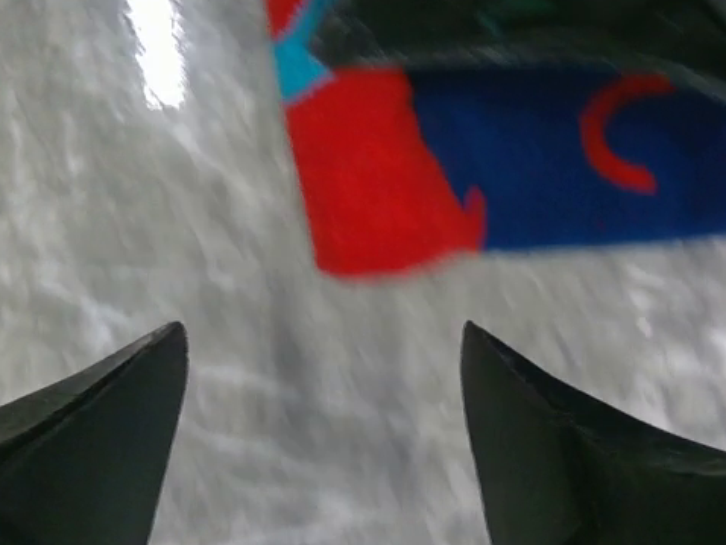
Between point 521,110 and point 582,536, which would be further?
point 521,110

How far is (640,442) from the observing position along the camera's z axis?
0.08m

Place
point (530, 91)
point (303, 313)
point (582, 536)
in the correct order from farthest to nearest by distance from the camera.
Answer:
1. point (303, 313)
2. point (530, 91)
3. point (582, 536)

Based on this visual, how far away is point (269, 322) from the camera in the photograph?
0.22 m

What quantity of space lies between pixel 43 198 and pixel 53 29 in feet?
0.19

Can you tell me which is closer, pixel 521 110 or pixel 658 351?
pixel 521 110

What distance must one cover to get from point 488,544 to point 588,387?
0.259 ft

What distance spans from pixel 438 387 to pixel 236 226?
0.10m

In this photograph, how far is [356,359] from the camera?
0.23m

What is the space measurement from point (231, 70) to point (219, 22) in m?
0.02

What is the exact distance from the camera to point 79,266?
212 millimetres

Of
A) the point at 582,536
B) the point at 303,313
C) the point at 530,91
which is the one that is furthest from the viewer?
the point at 303,313

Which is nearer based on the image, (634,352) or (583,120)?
(583,120)

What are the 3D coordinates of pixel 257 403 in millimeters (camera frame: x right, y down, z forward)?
(-41, 50, 229)

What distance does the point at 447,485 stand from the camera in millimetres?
244

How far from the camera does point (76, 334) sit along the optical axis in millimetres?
218

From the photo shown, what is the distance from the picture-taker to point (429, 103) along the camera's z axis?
19.9cm

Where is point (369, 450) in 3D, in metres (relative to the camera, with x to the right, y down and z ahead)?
(0.003, 0.070, 0.237)

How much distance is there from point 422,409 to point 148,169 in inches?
5.36

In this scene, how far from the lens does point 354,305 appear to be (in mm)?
223

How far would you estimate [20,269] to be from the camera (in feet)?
0.69

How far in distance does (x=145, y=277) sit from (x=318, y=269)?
6.3 cm

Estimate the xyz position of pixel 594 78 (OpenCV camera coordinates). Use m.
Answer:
(0.078, -0.065, 0.201)
